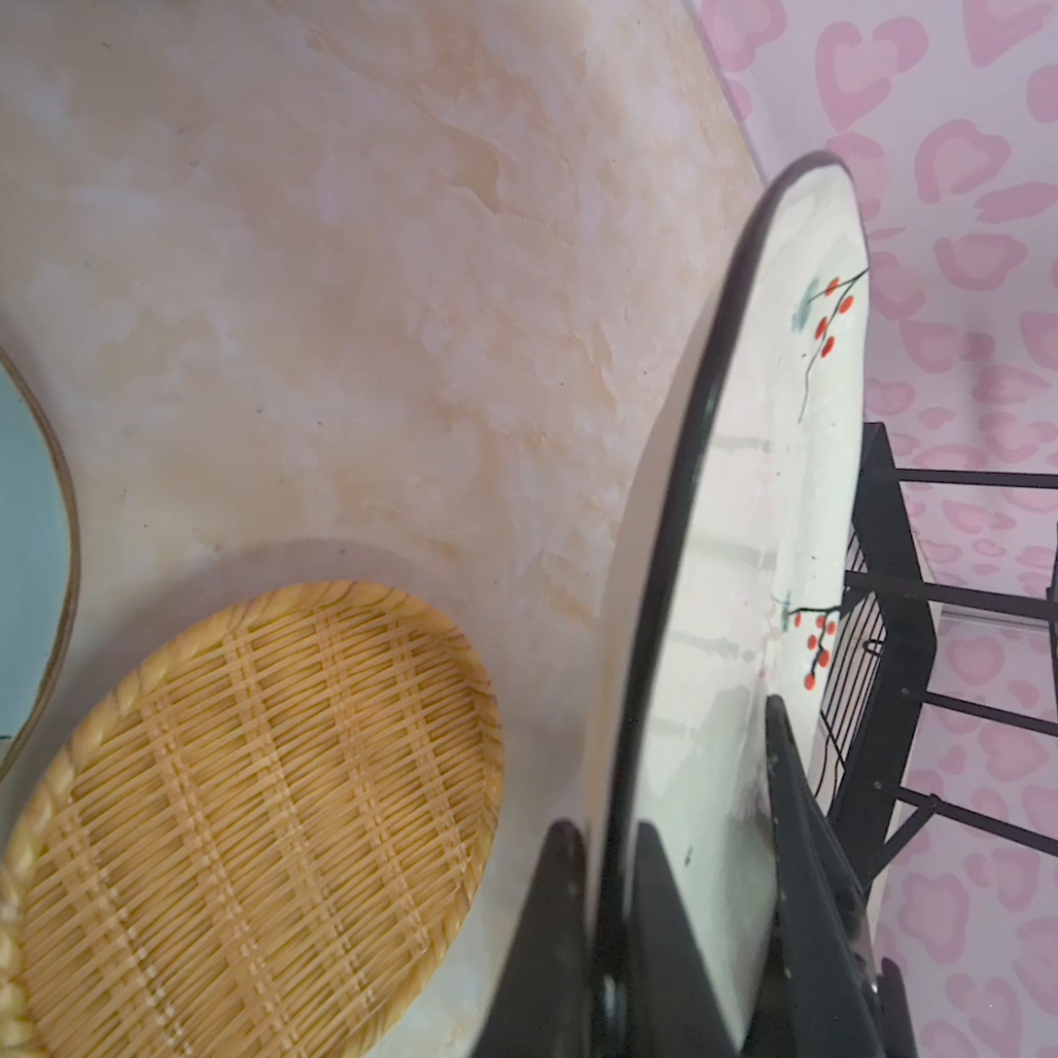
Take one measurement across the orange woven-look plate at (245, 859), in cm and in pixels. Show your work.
Real size ≈ 17.4 cm
Edge pixels: (16, 827), (495, 827)
Size in the image = 495 - 16 = 479 px
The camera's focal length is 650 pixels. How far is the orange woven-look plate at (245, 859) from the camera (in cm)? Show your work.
Distance = focal length · real size / size in the image = 650 · 17.4 / 479 = 23.6 cm
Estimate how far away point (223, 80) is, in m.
0.23
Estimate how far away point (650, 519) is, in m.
0.09
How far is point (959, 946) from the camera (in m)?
0.76
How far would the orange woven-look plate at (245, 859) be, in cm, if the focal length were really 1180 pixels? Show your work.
Distance = focal length · real size / size in the image = 1180 · 17.4 / 479 = 42.9 cm
